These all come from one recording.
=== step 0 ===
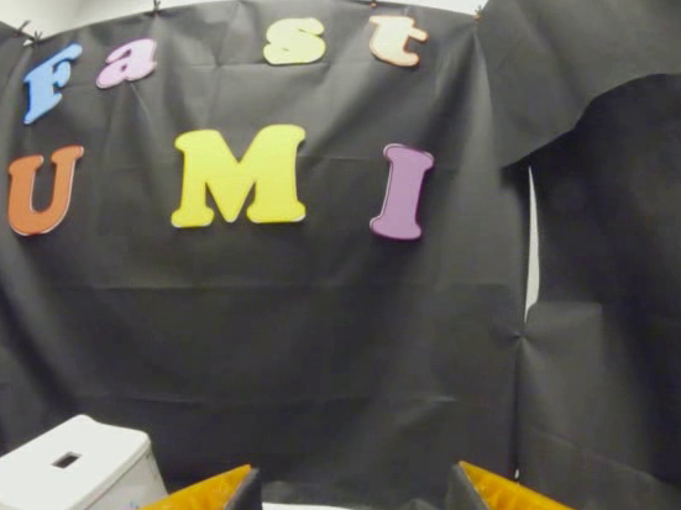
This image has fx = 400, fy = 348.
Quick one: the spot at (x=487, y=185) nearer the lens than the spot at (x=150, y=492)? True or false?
False.
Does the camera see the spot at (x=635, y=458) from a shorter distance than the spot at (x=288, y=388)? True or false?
True.
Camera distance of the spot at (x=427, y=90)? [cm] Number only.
110.3
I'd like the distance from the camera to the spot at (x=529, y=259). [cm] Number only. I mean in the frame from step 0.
101.3
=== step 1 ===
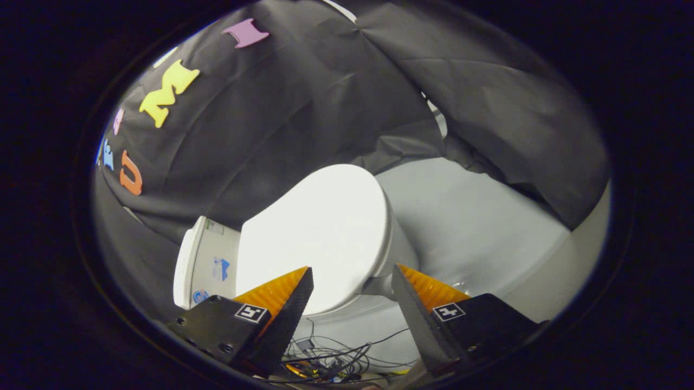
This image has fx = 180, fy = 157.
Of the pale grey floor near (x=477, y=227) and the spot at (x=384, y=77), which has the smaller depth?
pale grey floor near (x=477, y=227)
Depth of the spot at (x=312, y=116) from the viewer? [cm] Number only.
80.4
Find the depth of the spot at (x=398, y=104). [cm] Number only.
69.8
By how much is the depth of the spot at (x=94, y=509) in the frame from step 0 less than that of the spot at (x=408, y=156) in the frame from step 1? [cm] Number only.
48.3
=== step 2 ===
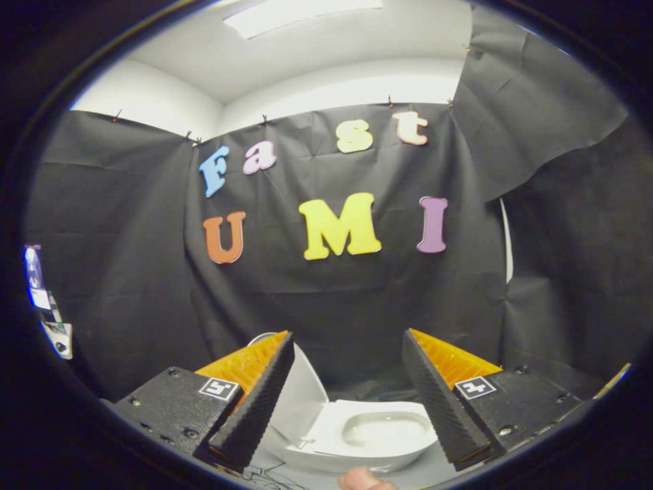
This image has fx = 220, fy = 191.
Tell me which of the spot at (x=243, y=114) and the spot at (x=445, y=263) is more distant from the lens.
spot at (x=243, y=114)
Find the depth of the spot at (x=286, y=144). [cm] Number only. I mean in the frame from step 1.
85.6
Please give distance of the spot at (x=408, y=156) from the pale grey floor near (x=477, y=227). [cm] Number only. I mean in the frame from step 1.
55.1
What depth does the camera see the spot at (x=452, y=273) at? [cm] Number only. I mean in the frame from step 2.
95.4
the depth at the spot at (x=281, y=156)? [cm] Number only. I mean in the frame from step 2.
113.6
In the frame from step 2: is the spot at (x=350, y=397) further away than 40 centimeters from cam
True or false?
True.
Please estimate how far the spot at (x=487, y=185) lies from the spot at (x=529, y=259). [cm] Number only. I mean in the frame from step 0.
26.3
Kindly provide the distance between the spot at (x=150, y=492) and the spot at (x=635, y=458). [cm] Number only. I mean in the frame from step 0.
97.4
